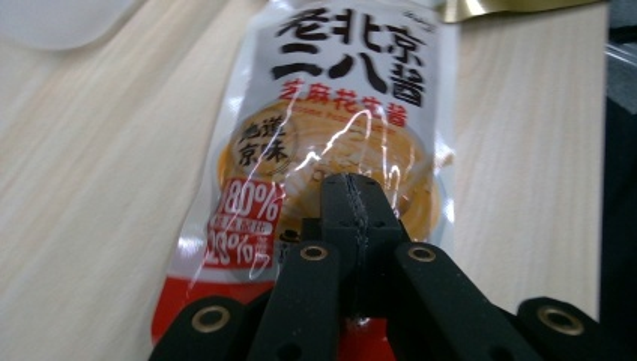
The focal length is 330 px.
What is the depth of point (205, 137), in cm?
12.3
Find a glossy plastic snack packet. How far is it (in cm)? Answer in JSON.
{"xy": [337, 107], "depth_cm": 11.2}
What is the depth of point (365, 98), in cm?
11.5
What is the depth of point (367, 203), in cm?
8.1
